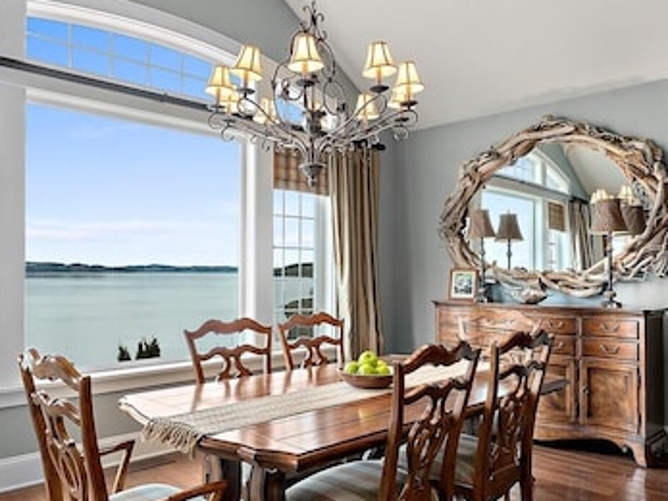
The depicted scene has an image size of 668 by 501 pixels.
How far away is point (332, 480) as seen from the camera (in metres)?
2.30

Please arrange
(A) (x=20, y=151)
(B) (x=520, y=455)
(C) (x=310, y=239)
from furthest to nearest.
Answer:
(C) (x=310, y=239) → (A) (x=20, y=151) → (B) (x=520, y=455)

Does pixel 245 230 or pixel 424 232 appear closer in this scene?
pixel 245 230

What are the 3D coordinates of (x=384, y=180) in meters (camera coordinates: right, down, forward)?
(0.47, -0.68, 5.97)

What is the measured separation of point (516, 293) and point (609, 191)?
1072 mm

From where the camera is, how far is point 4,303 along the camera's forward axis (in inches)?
136

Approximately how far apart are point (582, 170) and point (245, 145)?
2654mm

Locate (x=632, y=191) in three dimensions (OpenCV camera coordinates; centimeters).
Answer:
(215, -42, 461)

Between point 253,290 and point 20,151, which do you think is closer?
point 20,151

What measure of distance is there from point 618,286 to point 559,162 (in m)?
1.07

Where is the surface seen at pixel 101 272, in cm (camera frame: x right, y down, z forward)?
(-165, 16, 414)

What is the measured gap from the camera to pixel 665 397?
4497 mm

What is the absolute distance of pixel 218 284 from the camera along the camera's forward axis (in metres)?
4.79

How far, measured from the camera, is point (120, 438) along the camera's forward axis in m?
3.85

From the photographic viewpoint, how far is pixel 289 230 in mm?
5314

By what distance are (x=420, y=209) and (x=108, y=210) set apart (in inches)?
116

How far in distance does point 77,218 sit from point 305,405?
2.43 meters

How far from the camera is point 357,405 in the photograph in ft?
8.22

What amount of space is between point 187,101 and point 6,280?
5.97ft

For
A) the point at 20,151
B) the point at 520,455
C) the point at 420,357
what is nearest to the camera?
the point at 420,357

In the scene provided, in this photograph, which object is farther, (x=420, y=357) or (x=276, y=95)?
(x=276, y=95)

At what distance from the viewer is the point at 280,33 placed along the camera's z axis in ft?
17.0

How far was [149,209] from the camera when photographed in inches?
175
